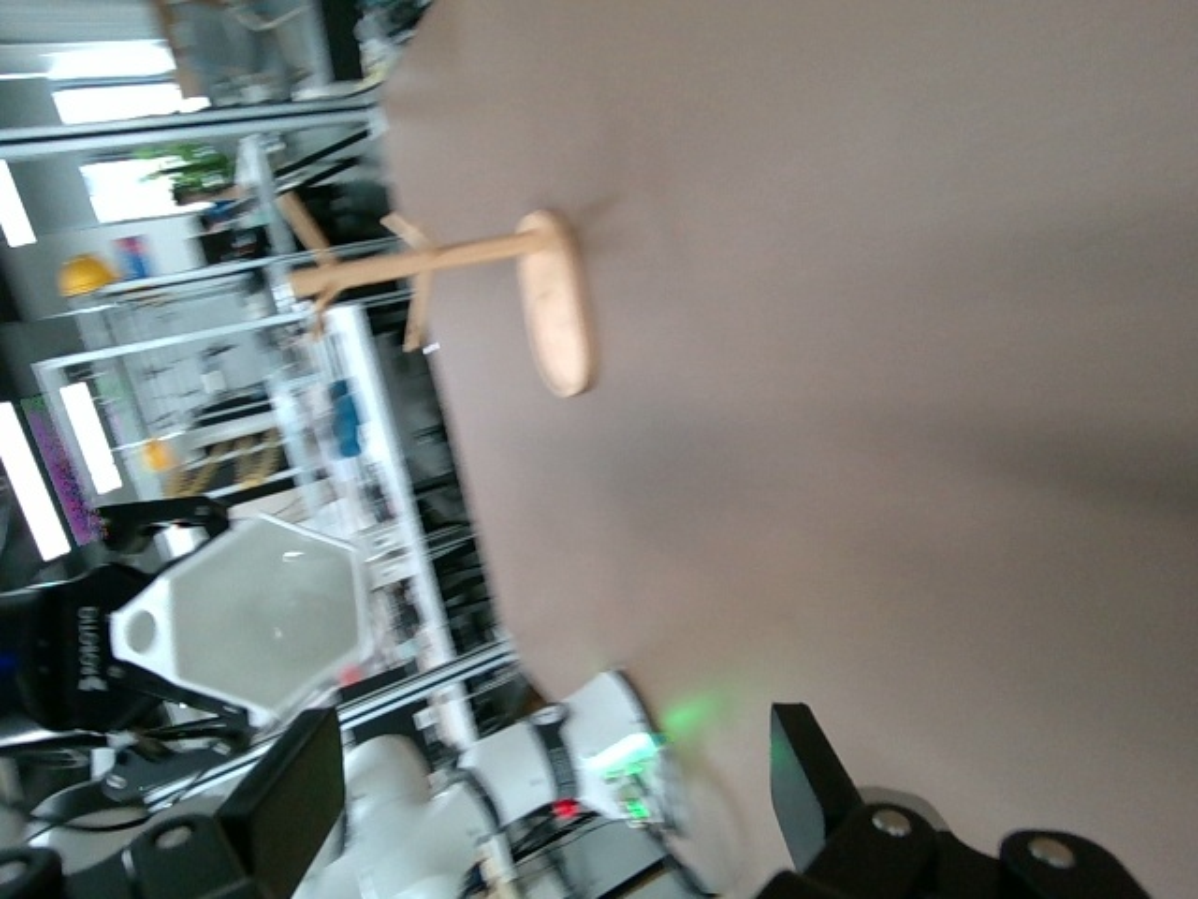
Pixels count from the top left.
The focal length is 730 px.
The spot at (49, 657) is 474 mm above the table.
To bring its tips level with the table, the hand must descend 311 mm.
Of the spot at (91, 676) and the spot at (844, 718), the spot at (91, 676) is higher.
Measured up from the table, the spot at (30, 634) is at 479 mm.
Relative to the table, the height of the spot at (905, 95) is 0 mm.
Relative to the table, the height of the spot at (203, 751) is 425 mm.
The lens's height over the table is 348 mm.
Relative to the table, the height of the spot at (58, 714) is 476 mm.
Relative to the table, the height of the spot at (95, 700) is 460 mm.
